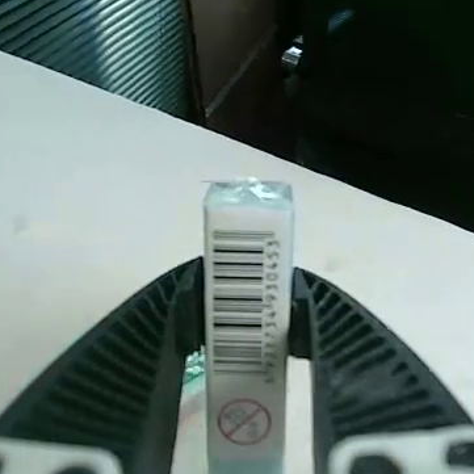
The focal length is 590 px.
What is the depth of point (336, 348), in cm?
10.5
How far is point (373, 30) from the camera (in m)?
0.729
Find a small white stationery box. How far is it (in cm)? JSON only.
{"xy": [248, 263], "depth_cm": 12.2}
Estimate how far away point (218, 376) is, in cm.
12.9
